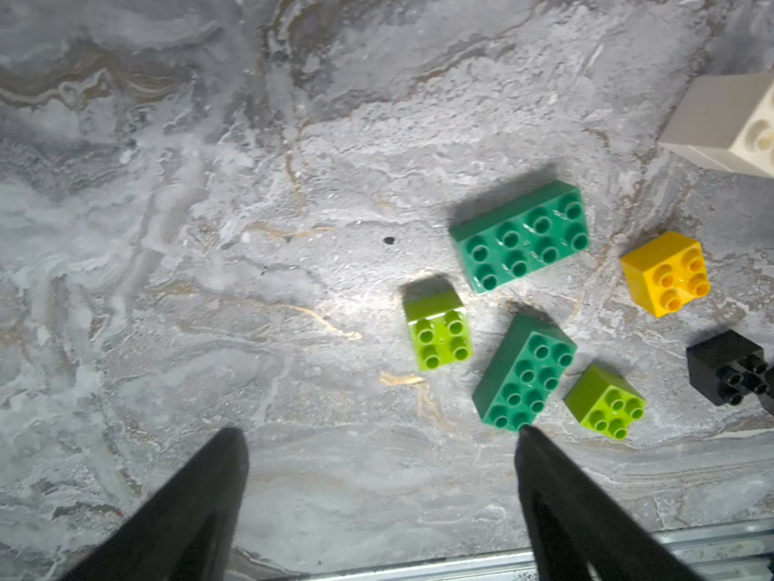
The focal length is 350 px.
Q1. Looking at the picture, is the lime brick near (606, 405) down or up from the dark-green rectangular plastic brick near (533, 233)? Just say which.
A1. down

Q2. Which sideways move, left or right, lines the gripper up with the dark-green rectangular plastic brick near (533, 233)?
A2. right

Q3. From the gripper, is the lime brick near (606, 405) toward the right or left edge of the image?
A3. right

